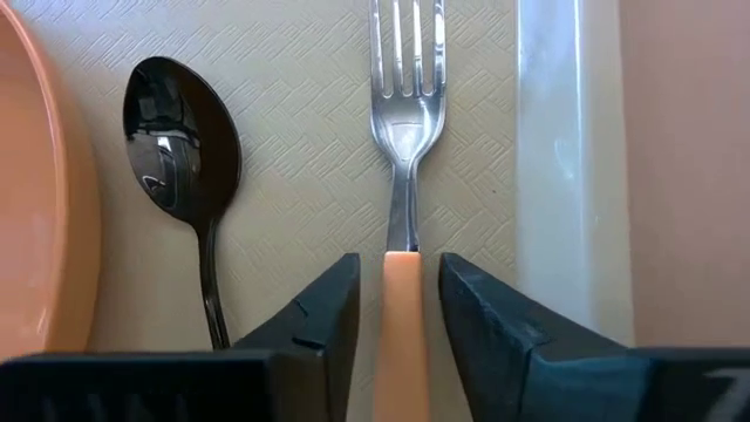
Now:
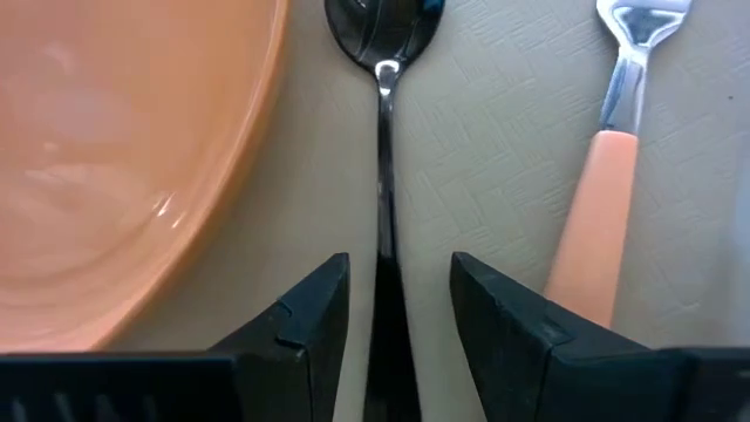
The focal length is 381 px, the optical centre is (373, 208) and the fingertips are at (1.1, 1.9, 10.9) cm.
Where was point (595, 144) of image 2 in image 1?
[385, 265]
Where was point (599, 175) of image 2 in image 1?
[393, 293]
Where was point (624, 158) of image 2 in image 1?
[410, 274]
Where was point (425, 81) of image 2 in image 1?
[242, 221]
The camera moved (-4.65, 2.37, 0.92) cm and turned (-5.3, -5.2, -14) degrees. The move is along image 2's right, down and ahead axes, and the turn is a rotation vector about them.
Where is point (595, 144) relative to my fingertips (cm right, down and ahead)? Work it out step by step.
In image 1: (385, 265)
Lens distortion: small
Corrected for the turn = (385, 265) rotated by (5.3, 5.2, 14) degrees = (409, 235)
Parallax in x = 409 - 595 = -186 px
Pixels from centre = 409 - 373 = 36 px
Depth = (focal length × move right - pixels from centre × move ahead) / parallax = (381 × (-4.65) - 36 × 0.92) / (-186) = (-1771.65 - 33.12) / (-186) = -1804.77 / (-186) = 9.7 cm
Right of the camera = (x - centre x) × depth / focal length = (595 - 373) × 9.7 / 381 = 5.7 cm
Down from the camera = (y - centre y) × depth / focal length = (144 - 208) × 9.7 / 381 = -1.6 cm
Offset = (right, down, depth) - fingertips = (5.7, -1.6, 9.7) - (1.1, 1.9, 10.9) = (4.6, -3.5, -1.2) cm
Would closing now pinch that exact spot? no
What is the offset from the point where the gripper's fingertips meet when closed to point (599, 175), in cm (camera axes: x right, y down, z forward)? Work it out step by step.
In image 1: (393, 293)
Lens distortion: small
Corrected for the turn = (393, 293) rotated by (5.3, 5.2, 14) degrees = (410, 264)
Parallax in x = 410 - 599 = -189 px
Pixels from centre = 410 - 373 = 37 px
Depth = (focal length × move right - pixels from centre × move ahead) / parallax = (381 × (-4.65) - 37 × 0.92) / (-189) = (-1771.65 - 34.04) / (-189) = -1805.69 / (-189) = 9.6 cm
Right of the camera = (x - centre x) × depth / focal length = (599 - 373) × 9.6 / 381 = 5.7 cm
Down from the camera = (y - centre y) × depth / focal length = (175 - 208) × 9.6 / 381 = -0.8 cm
Offset = (right, down, depth) - fingertips = (5.7, -0.8, 9.6) - (1.1, 1.9, 10.9) = (4.6, -2.7, -1.3) cm
Would closing now pinch that exact spot? no
